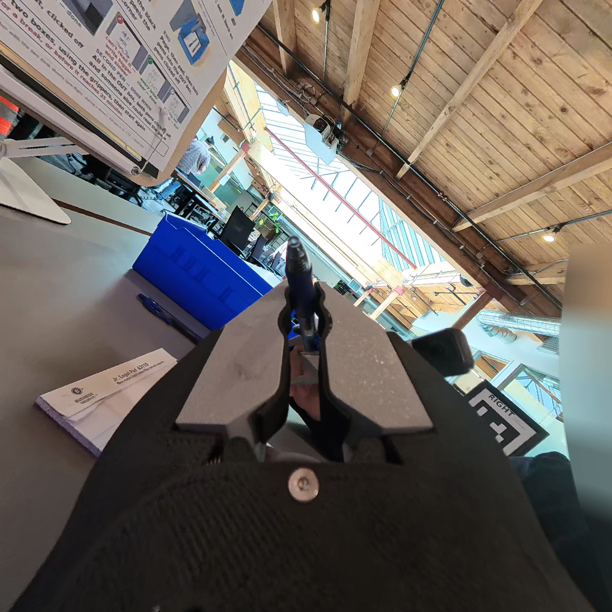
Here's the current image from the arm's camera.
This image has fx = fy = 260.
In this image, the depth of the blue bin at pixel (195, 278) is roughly 39.9 cm.
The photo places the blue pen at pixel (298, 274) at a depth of 9.9 cm.
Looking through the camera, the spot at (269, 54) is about 408.9 cm away.
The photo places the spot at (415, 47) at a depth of 262.1 cm.
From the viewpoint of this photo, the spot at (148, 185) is 38.9 cm away.
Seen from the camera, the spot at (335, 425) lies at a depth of 7.3 cm.
